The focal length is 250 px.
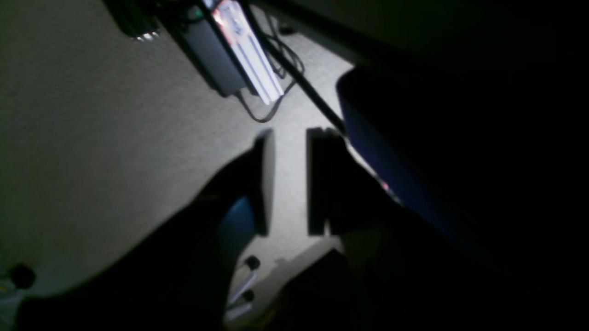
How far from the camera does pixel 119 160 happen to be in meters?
0.622

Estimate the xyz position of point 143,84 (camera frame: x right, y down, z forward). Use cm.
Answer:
(-33.6, -18.2, 53.7)

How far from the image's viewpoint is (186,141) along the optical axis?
25.64 inches

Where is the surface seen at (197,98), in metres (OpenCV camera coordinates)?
(-0.243, -0.166, 0.593)

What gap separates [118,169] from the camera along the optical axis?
2.085 feet

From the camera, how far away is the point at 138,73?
1.713ft

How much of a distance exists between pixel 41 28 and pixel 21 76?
105mm

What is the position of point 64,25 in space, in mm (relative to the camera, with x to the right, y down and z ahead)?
(-423, -257, 439)

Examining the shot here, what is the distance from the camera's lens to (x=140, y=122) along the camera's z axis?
58.3cm

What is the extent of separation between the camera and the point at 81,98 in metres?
0.515

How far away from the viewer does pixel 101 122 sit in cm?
55.5

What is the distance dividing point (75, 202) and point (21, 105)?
0.892ft

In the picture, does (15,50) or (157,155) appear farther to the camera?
(157,155)

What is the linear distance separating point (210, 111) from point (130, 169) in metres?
0.263

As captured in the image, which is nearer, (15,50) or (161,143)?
(15,50)

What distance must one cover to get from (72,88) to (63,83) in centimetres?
1.5

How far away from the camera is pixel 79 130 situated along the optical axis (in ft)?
1.805

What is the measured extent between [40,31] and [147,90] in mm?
186

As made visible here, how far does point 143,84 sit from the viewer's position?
0.537 meters

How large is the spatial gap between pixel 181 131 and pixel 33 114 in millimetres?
280

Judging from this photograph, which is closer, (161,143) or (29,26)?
(29,26)
